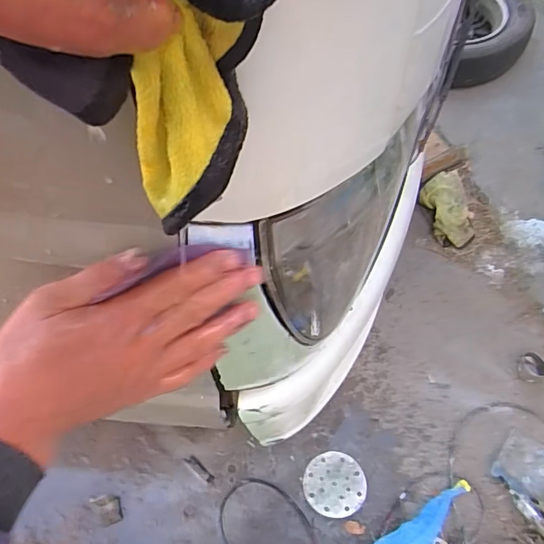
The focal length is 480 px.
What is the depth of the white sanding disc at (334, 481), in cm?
111.4
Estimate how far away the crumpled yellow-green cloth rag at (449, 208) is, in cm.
145.0
